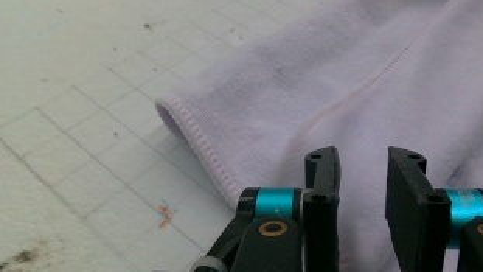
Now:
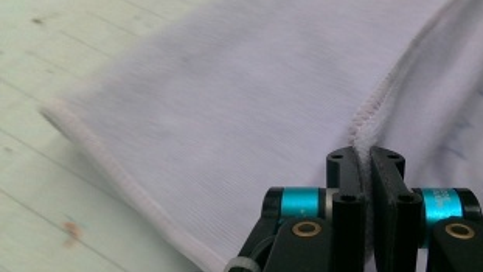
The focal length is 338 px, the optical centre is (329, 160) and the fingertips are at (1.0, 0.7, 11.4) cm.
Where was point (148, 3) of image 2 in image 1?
[242, 19]
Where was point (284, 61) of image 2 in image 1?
[365, 81]
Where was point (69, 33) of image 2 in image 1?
[173, 38]
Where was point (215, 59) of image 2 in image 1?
[303, 73]
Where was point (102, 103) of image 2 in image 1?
[211, 105]
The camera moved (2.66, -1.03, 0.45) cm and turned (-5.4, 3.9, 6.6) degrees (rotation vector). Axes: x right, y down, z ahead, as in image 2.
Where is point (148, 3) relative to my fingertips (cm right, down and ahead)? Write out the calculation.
In image 1: (242, 19)
Lens distortion: small
Corrected for the turn = (242, 19) rotated by (5.4, -3.9, -6.6) degrees = (194, -10)
Disparity in x = 194 - 148 = 46 px
Pixels from centre = 194 - 329 = -135 px
Depth = (focal length × move right - pixels from centre × move ahead) / disparity = (338 × 2.66 - (-135) × 0.45) / 46 = (899.08 - (-60.75)) / 46 = 959.83 / 46 = 20.9 cm
Right of the camera = (x - centre x) × depth / focal length = (148 - 329) × 20.9 / 338 = -11.2 cm
Down from the camera = (y - centre y) × depth / focal length = (3 - 160) × 20.9 / 338 = -9.7 cm
Offset = (right, down, depth) - fingertips = (-11.2, -9.7, 20.9) - (1.0, 0.7, 11.4) = (-12.2, -10.4, 9.5) cm
Would closing now pinch that exact spot? no
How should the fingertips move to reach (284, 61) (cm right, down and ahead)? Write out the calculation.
In image 1: (365, 81)
Lens distortion: small
Corrected for the turn = (365, 81) rotated by (5.4, -3.9, -6.6) degrees = (331, 45)
Disparity in x = 331 - 284 = 47 px
Pixels from centre = 331 - 329 = 2 px
Depth = (focal length × move right - pixels from centre × move ahead) / disparity = (338 × 2.66 - 2 × 0.45) / 47 = (899.08 - 0.9) / 47 = 898.18 / 47 = 19.1 cm
Right of the camera = (x - centre x) × depth / focal length = (284 - 329) × 19.1 / 338 = -2.5 cm
Down from the camera = (y - centre y) × depth / focal length = (61 - 160) × 19.1 / 338 = -5.6 cm
Offset = (right, down, depth) - fingertips = (-2.5, -5.6, 19.1) - (1.0, 0.7, 11.4) = (-3.5, -6.3, 7.7) cm
Would closing now pinch that exact spot? no
